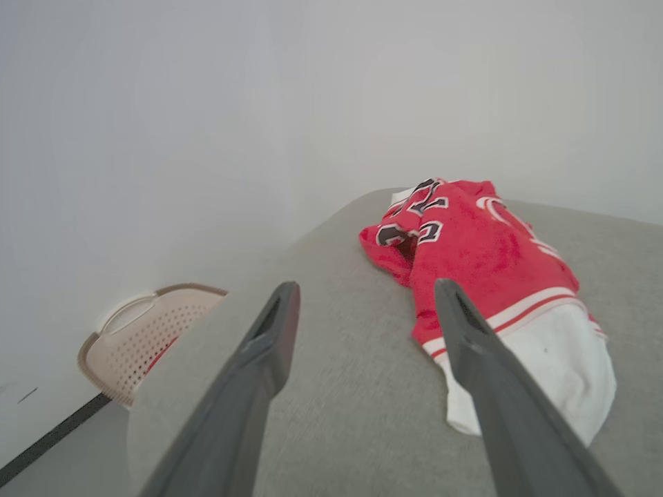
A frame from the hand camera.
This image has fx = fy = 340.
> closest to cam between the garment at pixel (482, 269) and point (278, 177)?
The garment at pixel (482, 269) is closer to the camera.
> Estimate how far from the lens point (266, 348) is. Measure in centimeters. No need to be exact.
8 centimeters or so.
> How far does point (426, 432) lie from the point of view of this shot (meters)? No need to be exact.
Around 0.21 meters.
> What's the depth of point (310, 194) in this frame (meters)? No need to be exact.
Maybe 0.91 meters.
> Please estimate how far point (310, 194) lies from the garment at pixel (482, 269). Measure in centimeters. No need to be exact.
That's roughly 69 centimeters.
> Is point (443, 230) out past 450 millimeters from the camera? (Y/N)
N.
